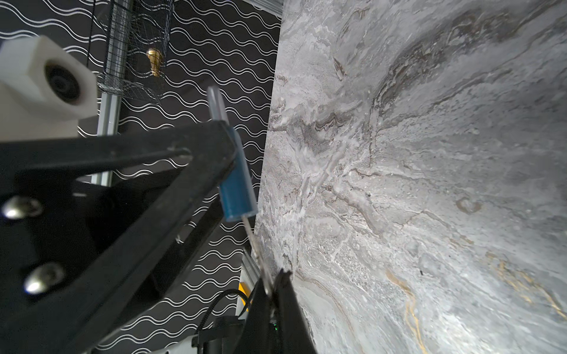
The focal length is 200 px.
Input: camera to the key @ (238,180) distance pls
A) 41 mm
B) 22 mm
C) 77 mm
D) 12 mm
Output: C) 77 mm
Input: nearer the camera? point (336,218) or point (297,109)
A) point (297,109)
B) point (336,218)
Output: B) point (336,218)
Input: Which is the more distant of point (390,132) and point (249,121)?
A) point (249,121)
B) point (390,132)
Output: A) point (249,121)
Input: In this image, is point (121,164) over 100 mm away from the camera?
A) No
B) Yes
Output: A) No
Input: camera to point (124,183) distance pls
A) 34 mm
B) 63 mm
C) 116 mm
D) 216 mm
Output: C) 116 mm
Input: Point (379,145) — depth?
A) 116 mm
B) 453 mm
C) 229 mm
Output: C) 229 mm
